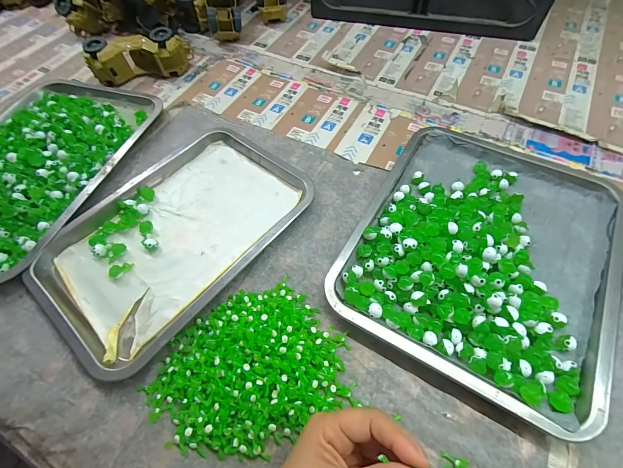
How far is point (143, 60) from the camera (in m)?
0.523
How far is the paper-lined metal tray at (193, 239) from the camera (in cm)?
38.1
